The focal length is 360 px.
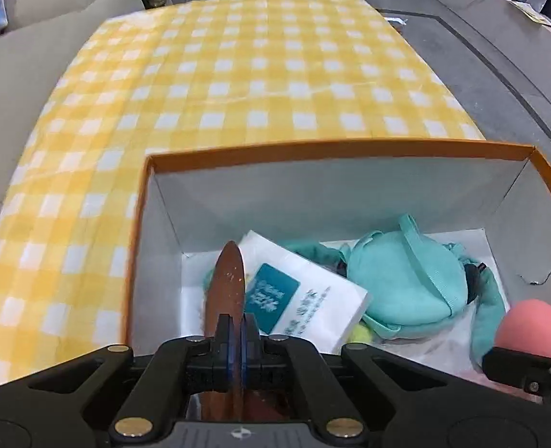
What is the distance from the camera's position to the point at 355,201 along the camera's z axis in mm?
258

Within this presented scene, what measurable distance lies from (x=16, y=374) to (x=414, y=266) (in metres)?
0.332

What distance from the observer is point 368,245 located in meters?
0.270

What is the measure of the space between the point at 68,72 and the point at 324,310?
0.562m

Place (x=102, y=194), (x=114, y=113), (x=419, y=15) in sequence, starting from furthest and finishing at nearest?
(x=419, y=15) → (x=114, y=113) → (x=102, y=194)

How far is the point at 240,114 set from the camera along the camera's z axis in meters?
0.408

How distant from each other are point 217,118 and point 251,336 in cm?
34.0

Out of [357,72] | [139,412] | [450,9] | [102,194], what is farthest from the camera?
[450,9]

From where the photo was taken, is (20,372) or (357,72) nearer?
(20,372)

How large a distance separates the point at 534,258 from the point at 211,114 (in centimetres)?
36.9

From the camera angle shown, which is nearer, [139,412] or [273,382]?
[139,412]

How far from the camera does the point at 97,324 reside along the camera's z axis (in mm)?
256

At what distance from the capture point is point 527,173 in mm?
240

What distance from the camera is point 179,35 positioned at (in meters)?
0.551

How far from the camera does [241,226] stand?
0.880 ft

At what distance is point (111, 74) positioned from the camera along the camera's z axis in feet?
1.567

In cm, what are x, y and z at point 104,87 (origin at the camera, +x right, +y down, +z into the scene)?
(-24.5, -20.3, 45.7)

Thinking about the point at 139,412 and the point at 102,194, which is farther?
the point at 102,194

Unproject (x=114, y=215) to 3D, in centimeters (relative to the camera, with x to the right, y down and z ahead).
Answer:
(-15.3, -0.9, 32.0)

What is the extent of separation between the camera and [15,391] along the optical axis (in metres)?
0.056

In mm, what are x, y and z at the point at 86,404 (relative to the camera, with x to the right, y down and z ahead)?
(-37, 36, 58)

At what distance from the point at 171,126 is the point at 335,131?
0.616ft

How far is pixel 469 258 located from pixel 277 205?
17.6 cm
